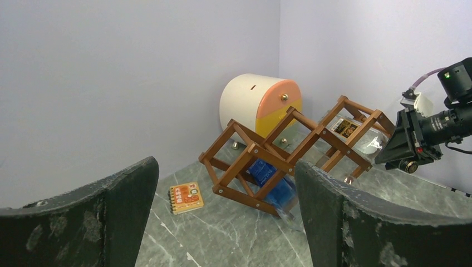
Q: Any idea how wide the orange notepad at 184,193 is? I need it in centimeters. Answer in JSON.
A: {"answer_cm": 8.2}
